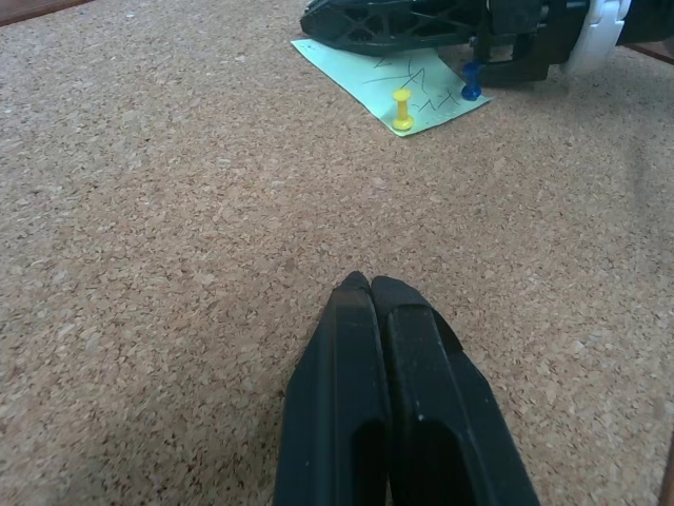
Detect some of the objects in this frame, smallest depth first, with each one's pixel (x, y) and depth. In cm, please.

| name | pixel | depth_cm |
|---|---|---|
| yellow push pin | [403, 121] | 14.8 |
| green paper note | [437, 99] | 16.4 |
| blue push pin | [471, 71] | 16.9 |

